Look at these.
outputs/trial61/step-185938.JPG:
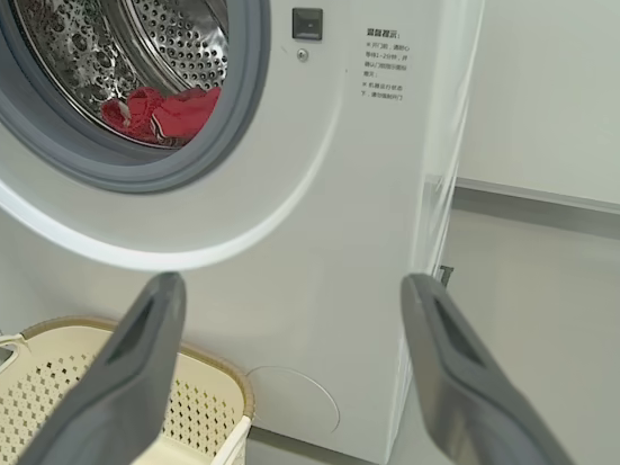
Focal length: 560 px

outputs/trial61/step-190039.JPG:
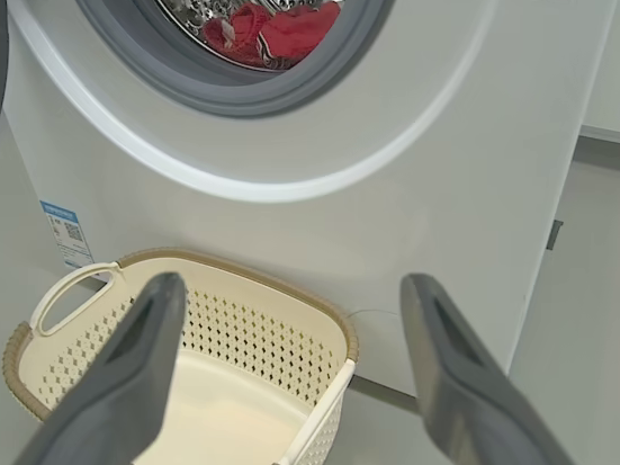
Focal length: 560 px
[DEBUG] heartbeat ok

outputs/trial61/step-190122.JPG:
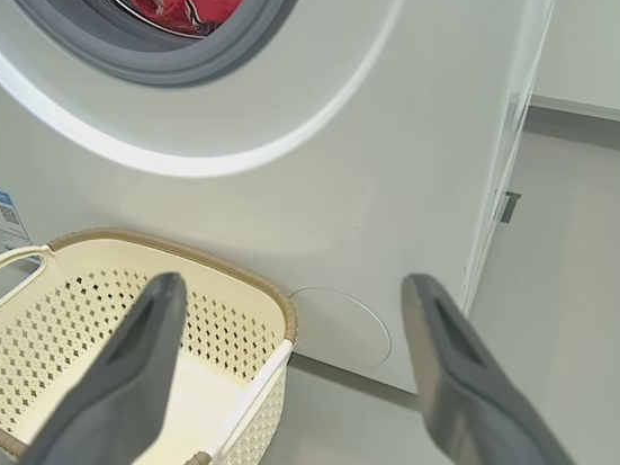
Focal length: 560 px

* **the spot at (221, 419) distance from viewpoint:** 21.8 inches
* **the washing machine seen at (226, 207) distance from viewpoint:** 19.9 inches
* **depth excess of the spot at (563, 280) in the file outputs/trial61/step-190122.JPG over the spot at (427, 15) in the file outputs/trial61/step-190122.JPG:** 15.8 inches
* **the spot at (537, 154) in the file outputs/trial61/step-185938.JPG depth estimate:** 40.5 inches
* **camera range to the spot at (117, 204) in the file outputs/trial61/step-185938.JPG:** 21.5 inches
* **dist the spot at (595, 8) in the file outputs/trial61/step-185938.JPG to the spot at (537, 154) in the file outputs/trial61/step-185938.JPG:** 9.6 inches
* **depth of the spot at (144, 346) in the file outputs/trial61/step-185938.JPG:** 3.5 inches
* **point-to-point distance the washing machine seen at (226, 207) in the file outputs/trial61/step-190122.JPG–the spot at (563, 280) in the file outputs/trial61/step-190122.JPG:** 19.4 inches
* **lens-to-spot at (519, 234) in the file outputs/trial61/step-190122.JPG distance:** 32.9 inches
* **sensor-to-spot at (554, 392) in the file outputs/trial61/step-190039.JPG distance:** 25.4 inches
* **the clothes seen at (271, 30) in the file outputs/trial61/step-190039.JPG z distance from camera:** 21.2 inches
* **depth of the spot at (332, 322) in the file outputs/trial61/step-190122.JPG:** 21.3 inches
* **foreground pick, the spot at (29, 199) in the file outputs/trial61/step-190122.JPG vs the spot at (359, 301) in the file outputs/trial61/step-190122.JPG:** The spot at (359, 301) in the file outputs/trial61/step-190122.JPG
